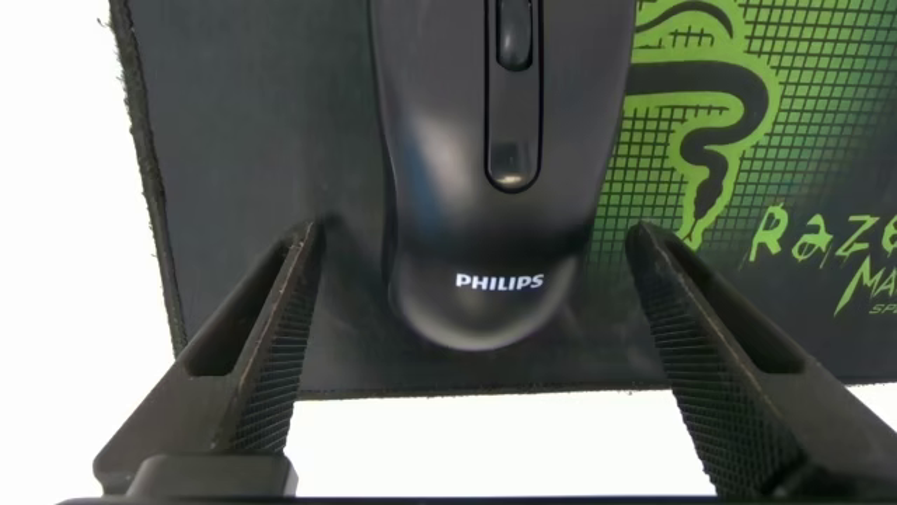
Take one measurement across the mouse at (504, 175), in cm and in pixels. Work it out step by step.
Actual size ≈ 5.0 cm
Endpoints: (386, 175), (603, 175)
Size in the image = 603 - 386 = 217 px
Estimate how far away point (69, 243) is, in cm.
12.6
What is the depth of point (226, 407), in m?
0.072
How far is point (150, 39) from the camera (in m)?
0.110
